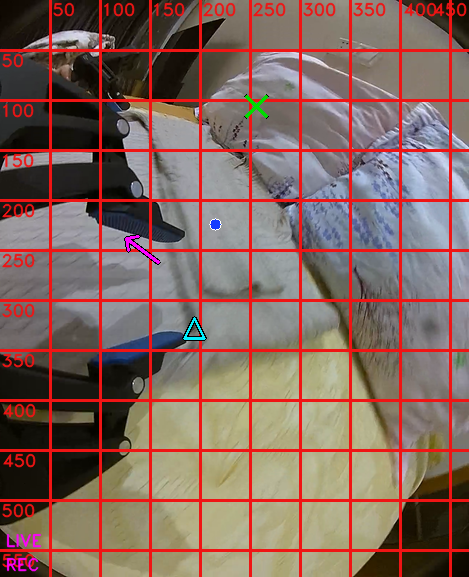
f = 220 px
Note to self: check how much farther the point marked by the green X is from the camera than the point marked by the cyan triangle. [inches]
7.8 inches behind.
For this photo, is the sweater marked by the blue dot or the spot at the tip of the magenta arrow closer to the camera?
I'd say the spot at the tip of the magenta arrow.
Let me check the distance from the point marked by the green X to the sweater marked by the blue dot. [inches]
Best guess: 13.5 inches.
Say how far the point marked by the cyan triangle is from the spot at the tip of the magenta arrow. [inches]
Looks like 3.9 inches.
